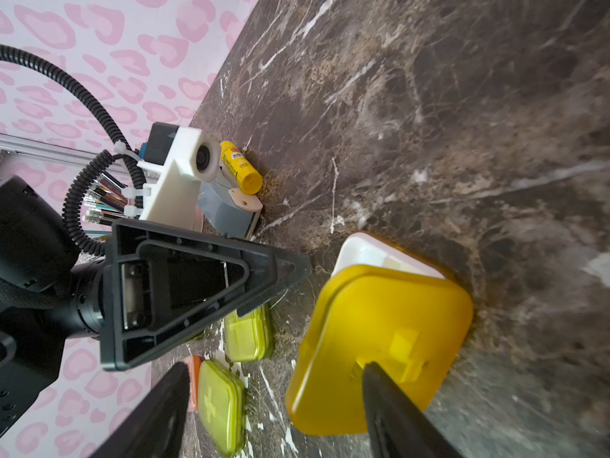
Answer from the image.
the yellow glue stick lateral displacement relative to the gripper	left by 28 mm
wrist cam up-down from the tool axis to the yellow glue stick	up by 10 mm
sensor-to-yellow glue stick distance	277 mm
